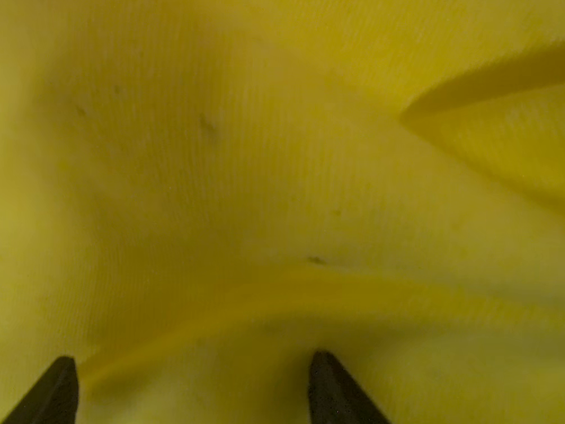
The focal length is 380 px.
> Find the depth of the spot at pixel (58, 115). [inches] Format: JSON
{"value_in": 3.6}
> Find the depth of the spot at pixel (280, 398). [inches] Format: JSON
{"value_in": 4.1}
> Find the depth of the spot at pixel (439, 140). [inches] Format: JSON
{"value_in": 3.8}
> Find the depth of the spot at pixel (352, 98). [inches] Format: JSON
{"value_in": 3.7}
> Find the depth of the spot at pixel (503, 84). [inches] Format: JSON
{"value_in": 3.7}
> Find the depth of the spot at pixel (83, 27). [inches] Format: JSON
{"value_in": 3.5}
